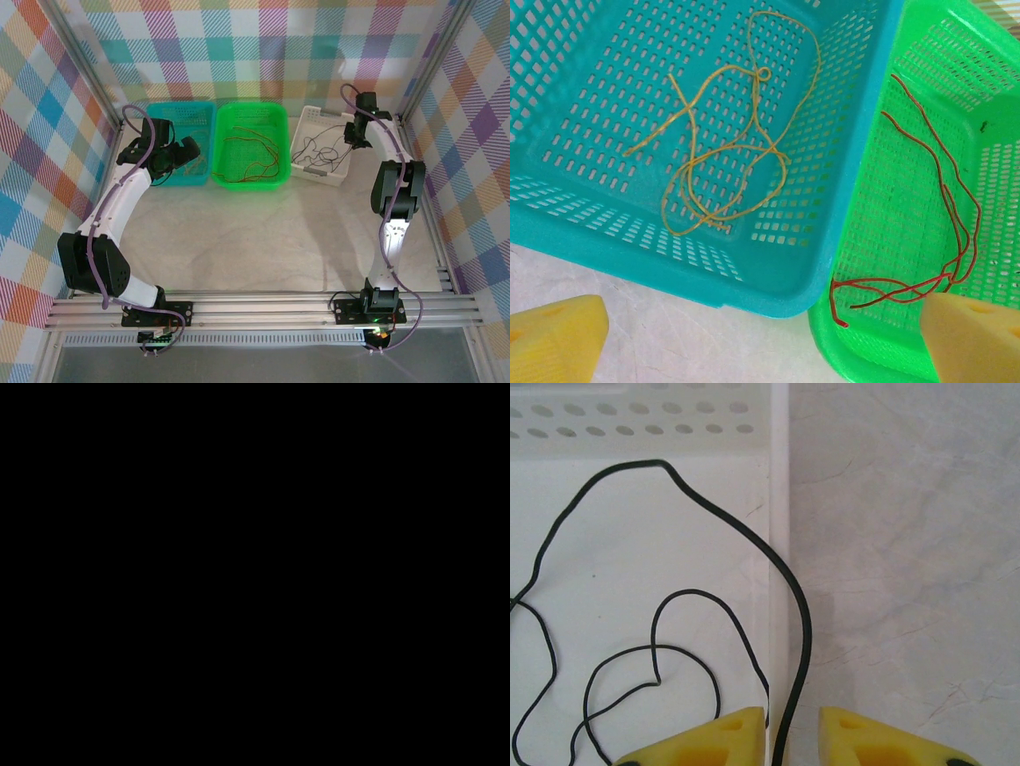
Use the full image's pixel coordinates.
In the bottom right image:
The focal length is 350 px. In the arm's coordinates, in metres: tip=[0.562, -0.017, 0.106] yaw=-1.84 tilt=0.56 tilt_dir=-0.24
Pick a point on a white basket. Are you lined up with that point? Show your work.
White basket: pixel (641, 415)
Spot straight below the gripper: (791, 725)
Gap right in the image ≈ -0.066 m
Gap up in the image ≈ 0.121 m
Image right, in the arm's axes = (cos(yaw), sin(yaw)) = (cos(-1.84), sin(-1.84)) = (-0.266, -0.964)
Image up, in the arm's axes = (-sin(yaw), cos(yaw)) = (0.964, -0.266)
Move = gap right × image right + gap up × image up = -0.066 × (-0.266, -0.964) + 0.121 × (0.964, -0.266) = (0.134, 0.031) m
New position = tip + move = (0.562, -0.017) + (0.134, 0.031) = (0.696, 0.014) m
Length of the move = √(0.134² + 0.031²) = 0.138 m
Lined up (within 0.02 m)? 0.138 ≥ 0.02, so no
